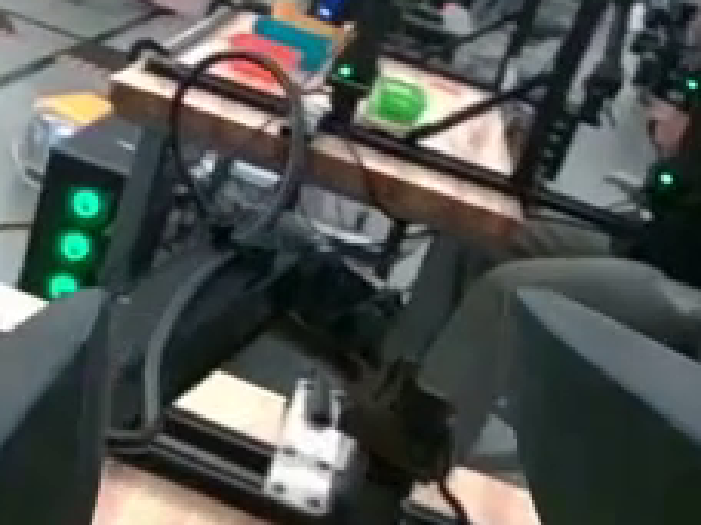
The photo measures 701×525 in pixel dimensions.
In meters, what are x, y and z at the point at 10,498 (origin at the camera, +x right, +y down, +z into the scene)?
(-0.025, 0.017, 0.072)

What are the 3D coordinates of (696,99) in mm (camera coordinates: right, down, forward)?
(642, -311, 1941)

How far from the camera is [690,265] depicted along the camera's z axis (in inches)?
79.14

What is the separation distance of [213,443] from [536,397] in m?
0.772

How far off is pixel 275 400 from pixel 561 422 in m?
0.863

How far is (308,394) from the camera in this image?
95.9 centimetres

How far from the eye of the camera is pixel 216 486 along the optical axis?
2.670ft

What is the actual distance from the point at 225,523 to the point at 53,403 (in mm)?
741

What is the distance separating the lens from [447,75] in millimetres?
2620

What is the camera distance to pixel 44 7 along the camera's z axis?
17.346 ft

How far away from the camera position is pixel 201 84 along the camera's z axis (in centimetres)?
193.6

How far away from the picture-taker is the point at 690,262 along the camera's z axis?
200.5 cm

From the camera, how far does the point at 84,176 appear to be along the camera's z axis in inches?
93.76

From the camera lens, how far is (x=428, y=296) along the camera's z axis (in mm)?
1906

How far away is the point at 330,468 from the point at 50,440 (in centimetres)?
80.2

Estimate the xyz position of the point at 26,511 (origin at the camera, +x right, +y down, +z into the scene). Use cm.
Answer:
(-2.5, 1.9, 7.6)
